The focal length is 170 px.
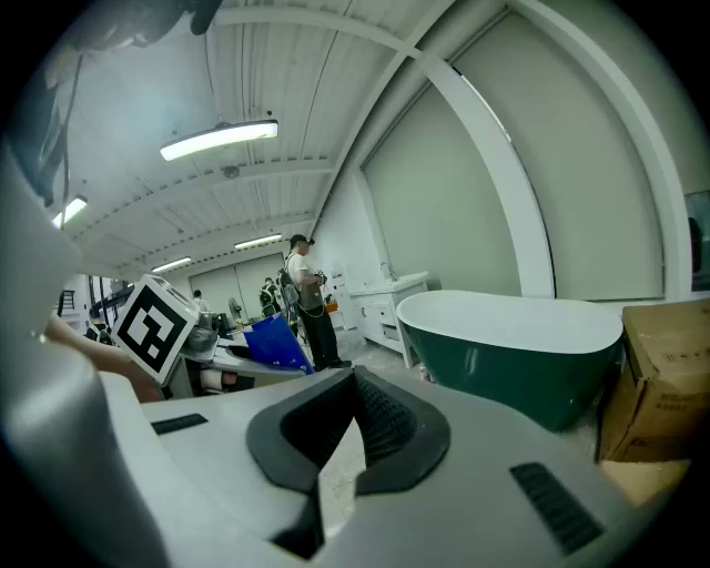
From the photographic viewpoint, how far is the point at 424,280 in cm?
155.4

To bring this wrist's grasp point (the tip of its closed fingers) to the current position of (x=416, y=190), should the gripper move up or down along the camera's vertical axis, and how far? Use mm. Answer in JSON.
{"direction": "up", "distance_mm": 1031}

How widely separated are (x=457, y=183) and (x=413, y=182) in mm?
522

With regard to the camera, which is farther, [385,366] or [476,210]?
[385,366]

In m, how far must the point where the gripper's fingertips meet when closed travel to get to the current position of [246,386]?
0.106

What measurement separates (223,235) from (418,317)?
4.338 m

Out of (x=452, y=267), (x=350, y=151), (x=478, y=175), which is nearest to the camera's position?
(x=478, y=175)

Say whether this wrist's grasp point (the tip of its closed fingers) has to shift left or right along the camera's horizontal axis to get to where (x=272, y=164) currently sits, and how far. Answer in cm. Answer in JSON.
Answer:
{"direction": "left", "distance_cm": 118.0}

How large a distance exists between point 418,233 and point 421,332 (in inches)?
48.73

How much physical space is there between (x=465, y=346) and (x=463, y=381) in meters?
0.229

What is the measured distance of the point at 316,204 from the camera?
11.883 feet

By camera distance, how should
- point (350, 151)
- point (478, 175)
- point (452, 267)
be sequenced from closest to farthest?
point (478, 175), point (452, 267), point (350, 151)

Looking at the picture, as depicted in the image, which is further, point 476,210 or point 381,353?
point 381,353

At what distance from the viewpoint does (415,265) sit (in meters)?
1.883

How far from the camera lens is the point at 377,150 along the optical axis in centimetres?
185.9

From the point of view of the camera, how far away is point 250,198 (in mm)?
2586

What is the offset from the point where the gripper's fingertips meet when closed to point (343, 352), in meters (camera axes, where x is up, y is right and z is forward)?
(-0.920, -0.169, 2.162)

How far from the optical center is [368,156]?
2022 mm

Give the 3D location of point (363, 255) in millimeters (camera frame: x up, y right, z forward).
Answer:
(430, 116, 2555)

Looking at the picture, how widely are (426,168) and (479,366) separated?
1695 mm

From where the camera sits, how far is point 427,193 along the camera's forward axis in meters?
1.468

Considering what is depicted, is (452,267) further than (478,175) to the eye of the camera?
Yes

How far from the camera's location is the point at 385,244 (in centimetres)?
227.1

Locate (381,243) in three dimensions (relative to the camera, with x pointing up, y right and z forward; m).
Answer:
(0.552, 0.347, 2.252)

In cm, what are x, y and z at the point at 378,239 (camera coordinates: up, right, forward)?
(61.2, 31.6, 224.5)

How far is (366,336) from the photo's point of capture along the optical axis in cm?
211.4

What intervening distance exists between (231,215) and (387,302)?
354.8 centimetres
